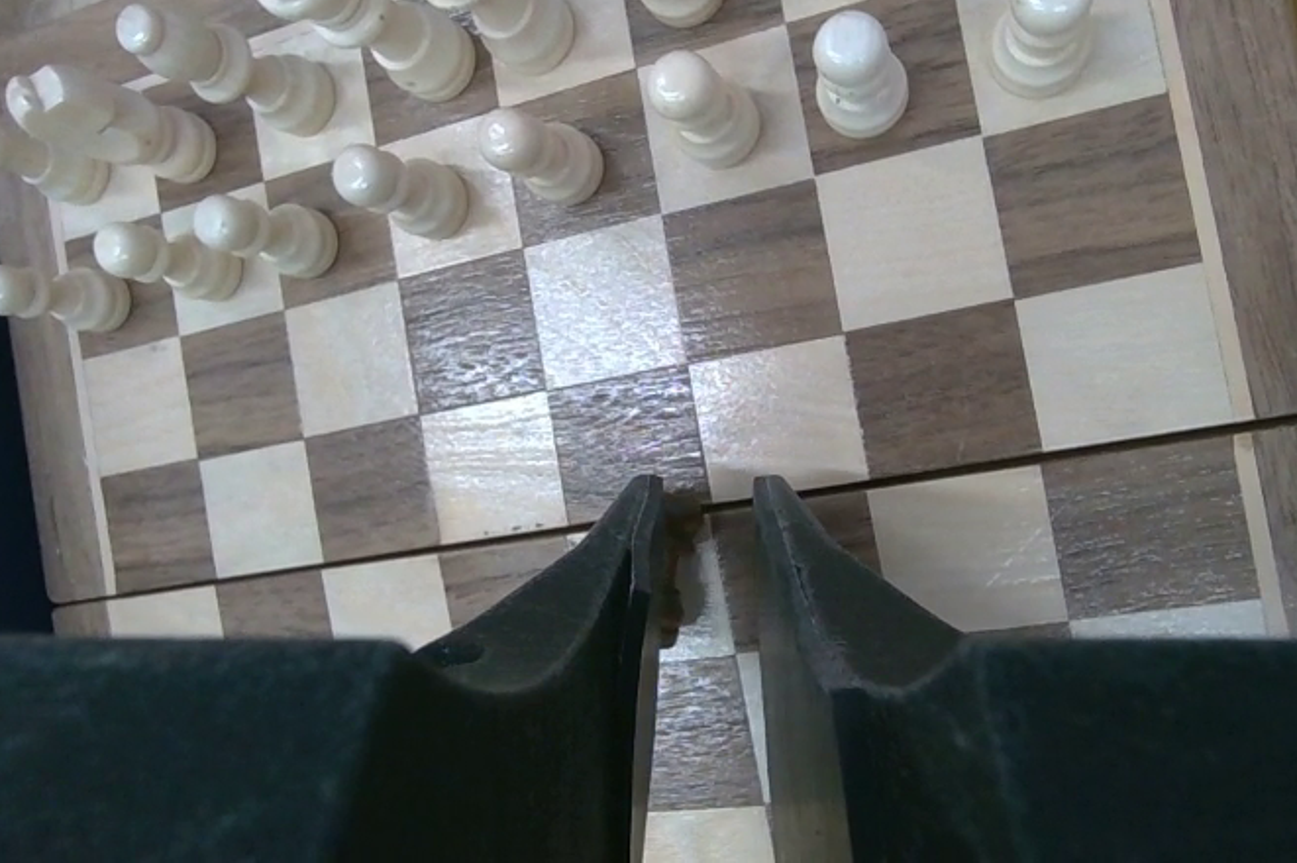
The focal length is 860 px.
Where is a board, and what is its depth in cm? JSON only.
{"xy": [1027, 279], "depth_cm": 14.9}
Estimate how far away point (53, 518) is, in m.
0.21
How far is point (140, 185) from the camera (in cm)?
20.1
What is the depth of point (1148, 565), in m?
0.14
